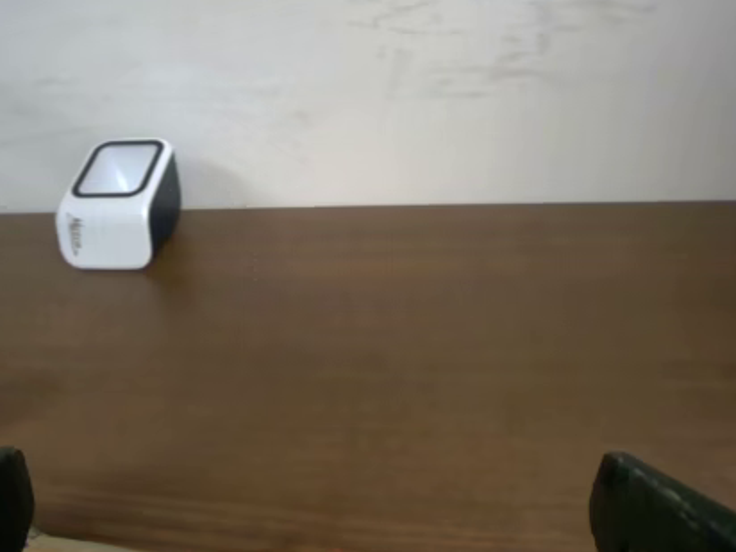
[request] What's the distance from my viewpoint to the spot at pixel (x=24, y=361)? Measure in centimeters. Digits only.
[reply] 40.1
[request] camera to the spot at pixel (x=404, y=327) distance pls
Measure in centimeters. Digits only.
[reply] 43.2
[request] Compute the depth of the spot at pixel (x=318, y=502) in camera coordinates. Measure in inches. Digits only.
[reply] 11.7
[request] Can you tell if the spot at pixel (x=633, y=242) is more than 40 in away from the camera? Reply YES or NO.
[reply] NO
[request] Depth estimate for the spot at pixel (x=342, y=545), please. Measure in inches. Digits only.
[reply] 10.9
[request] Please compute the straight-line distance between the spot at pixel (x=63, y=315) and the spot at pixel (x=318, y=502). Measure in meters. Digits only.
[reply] 0.288
